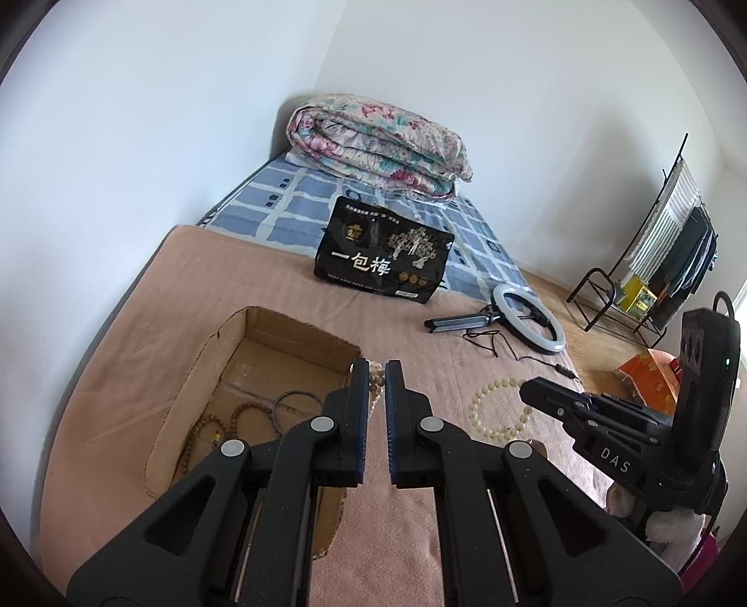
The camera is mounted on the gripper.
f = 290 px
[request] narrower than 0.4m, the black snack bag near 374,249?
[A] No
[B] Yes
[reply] [B]
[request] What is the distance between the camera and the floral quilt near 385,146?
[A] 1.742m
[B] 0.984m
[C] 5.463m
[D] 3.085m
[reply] [B]
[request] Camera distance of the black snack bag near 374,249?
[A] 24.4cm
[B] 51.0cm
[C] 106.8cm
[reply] [B]
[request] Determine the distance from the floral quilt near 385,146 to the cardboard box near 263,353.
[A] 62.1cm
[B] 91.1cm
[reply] [B]
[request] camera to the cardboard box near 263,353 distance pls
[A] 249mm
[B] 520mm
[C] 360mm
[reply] [C]
